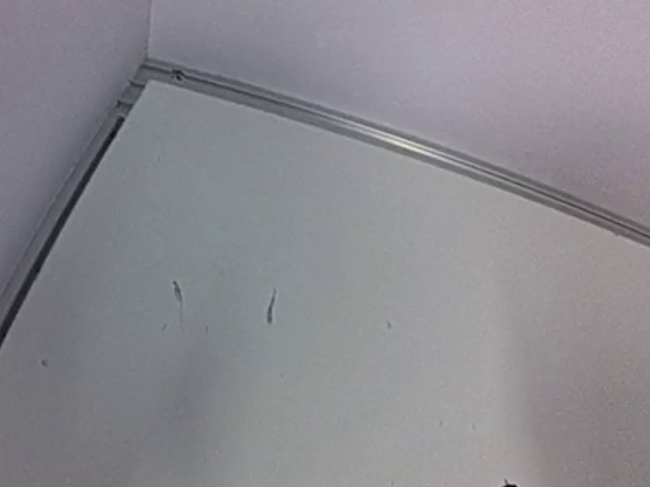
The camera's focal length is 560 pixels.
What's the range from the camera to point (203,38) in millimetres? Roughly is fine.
The camera is 494 millimeters from point (203,38).

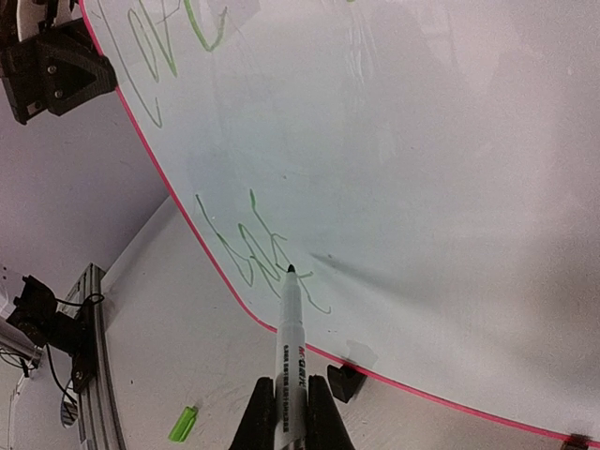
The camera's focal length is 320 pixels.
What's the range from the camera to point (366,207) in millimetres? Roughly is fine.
The camera is 112 millimeters from point (366,207).

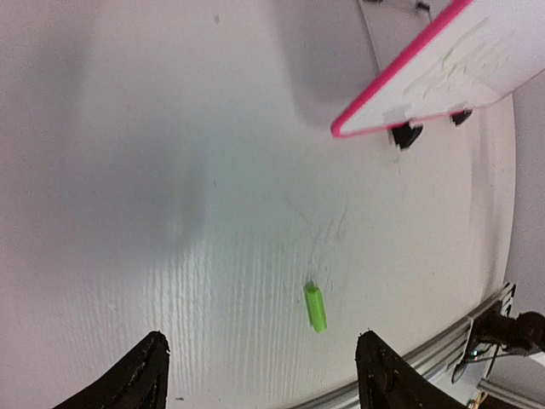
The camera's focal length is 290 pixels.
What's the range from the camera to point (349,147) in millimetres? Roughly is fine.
The camera is 244 millimeters from point (349,147).

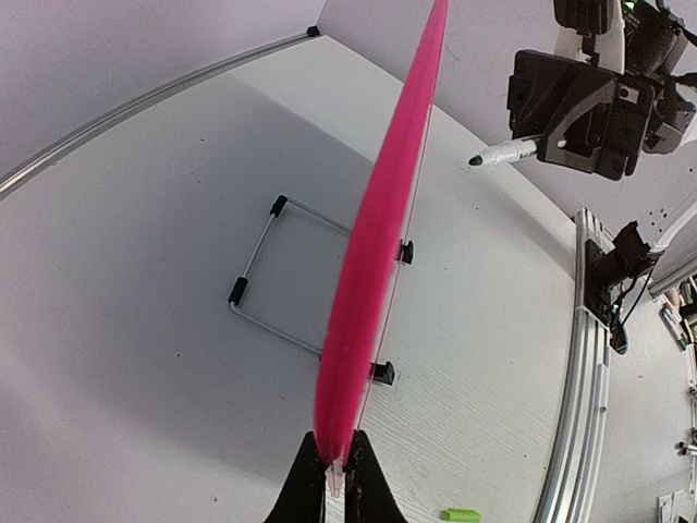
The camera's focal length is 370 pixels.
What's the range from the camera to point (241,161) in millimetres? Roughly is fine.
The camera is 444 millimeters from point (241,161).

